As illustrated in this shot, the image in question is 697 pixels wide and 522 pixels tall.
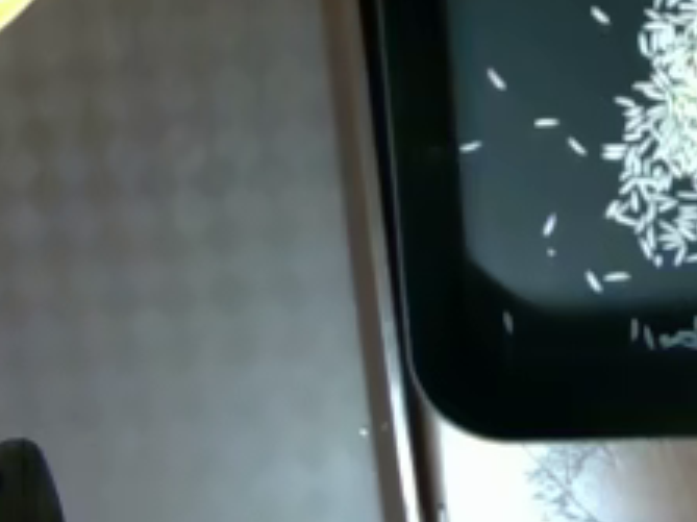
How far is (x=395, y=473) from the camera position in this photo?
0.322 metres

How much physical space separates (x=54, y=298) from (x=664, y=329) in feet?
0.609

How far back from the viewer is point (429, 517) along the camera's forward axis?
32.6 cm

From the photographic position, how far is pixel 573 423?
0.895 feet

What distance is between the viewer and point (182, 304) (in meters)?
0.325

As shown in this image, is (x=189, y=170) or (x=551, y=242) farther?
(x=189, y=170)

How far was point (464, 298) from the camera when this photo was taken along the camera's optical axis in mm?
298

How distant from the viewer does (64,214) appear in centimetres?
32.7

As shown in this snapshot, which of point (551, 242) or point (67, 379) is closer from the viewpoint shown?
point (551, 242)

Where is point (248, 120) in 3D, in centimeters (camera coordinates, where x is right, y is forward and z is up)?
(-2.8, 30.4, 4.1)

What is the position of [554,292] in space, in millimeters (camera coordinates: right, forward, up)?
(61, 294, -9)

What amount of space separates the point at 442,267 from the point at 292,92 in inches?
2.63

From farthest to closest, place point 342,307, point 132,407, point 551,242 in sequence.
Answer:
point 132,407
point 342,307
point 551,242

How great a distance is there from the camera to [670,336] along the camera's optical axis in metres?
0.289

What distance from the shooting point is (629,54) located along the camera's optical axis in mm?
271

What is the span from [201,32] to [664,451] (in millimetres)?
185

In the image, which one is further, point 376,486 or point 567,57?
point 376,486

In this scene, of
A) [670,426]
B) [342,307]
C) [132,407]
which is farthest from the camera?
[132,407]

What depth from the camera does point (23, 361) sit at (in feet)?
1.127

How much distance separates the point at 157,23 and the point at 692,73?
154 mm

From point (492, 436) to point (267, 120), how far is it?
0.365 feet

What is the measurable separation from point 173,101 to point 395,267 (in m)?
0.085

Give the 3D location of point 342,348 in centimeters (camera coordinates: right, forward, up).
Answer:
(-0.1, 31.5, -2.6)
